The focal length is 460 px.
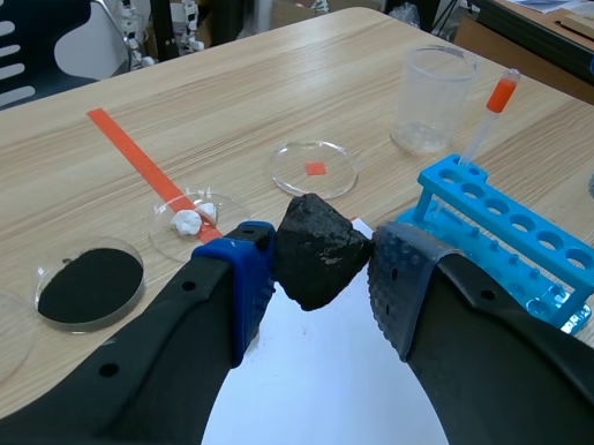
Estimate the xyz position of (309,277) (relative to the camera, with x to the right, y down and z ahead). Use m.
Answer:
(0.004, 0.017, 0.140)

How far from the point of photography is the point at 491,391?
0.09 meters

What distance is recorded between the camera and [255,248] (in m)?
0.12

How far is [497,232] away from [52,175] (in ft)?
1.36

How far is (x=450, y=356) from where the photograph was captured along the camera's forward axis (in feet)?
0.35

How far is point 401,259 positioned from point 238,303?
4.6cm

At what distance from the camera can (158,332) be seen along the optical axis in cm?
8.5

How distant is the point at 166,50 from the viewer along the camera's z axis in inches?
79.99

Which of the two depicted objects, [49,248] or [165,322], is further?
[49,248]

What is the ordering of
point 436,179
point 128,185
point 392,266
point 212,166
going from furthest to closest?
point 212,166, point 128,185, point 436,179, point 392,266

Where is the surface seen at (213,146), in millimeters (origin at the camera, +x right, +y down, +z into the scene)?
(-93, -84, 506)

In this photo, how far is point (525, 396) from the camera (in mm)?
83

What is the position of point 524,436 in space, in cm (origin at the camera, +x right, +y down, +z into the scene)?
(4.2, 3.9, 8.3)

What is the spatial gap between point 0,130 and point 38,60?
703mm

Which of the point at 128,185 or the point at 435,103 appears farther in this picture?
the point at 435,103

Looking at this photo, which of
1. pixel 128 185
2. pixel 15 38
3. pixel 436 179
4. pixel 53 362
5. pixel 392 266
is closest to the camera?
pixel 392 266

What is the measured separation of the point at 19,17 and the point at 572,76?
115.3cm

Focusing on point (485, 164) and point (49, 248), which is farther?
point (485, 164)

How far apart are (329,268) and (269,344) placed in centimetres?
21.5

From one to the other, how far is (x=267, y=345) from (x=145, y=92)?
0.39m

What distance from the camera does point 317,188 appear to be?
46.8 cm

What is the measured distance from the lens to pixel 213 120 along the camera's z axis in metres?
0.54

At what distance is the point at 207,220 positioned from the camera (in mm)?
420
